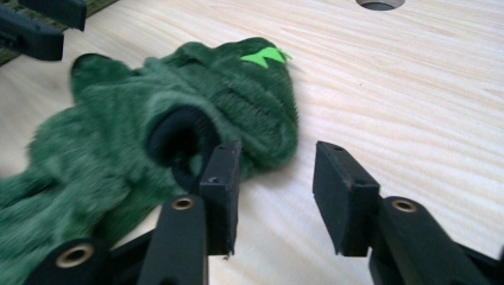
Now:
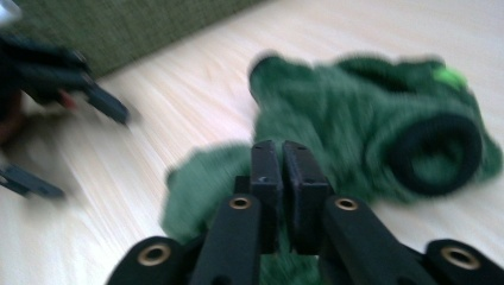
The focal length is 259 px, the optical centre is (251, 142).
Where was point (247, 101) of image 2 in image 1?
hidden
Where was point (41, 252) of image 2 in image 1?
out of view
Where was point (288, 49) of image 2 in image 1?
[147, 42]
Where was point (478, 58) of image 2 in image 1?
[323, 28]
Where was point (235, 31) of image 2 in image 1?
[99, 28]
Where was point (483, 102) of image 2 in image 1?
[317, 74]
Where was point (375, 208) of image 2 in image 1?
hidden
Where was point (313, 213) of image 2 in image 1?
on the gripper
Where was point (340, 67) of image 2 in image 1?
[170, 58]
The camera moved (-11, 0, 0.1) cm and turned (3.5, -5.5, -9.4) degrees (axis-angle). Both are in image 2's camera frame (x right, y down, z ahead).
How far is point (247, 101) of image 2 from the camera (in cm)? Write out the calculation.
Same point in image 1: hidden, so can't triangulate
Estimated depth ≈ 24.9 cm
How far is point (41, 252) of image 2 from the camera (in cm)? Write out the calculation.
Same point in image 1: out of view, so can't triangulate
Estimated depth ≈ 18.0 cm
